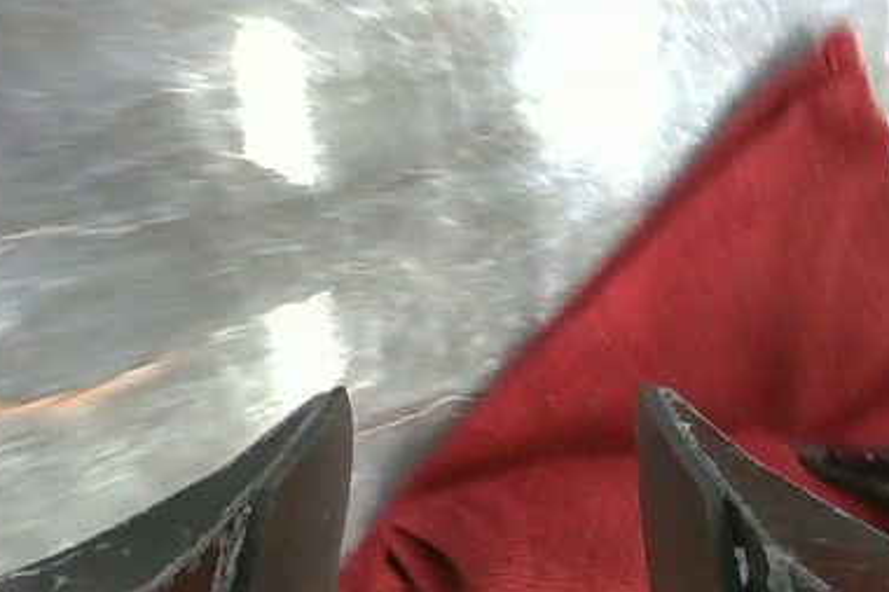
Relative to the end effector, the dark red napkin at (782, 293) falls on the right.
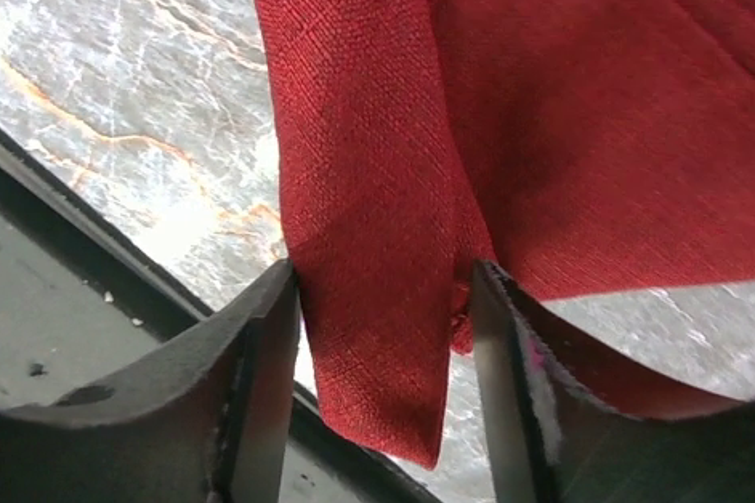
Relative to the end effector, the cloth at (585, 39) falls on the right.
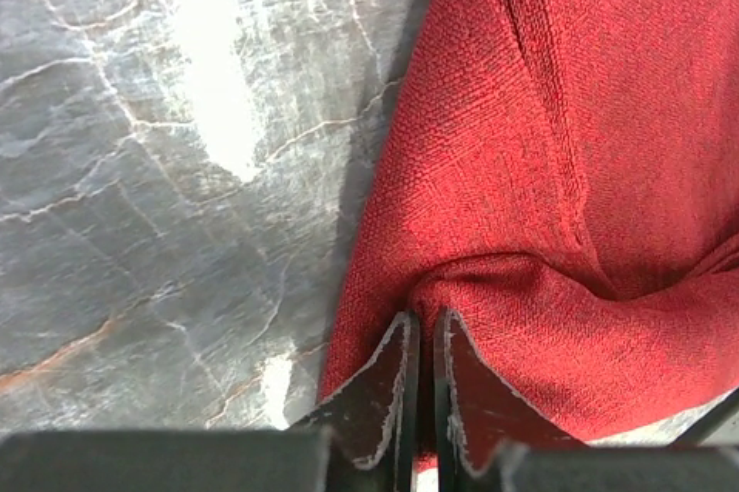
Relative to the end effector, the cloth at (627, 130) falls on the right.
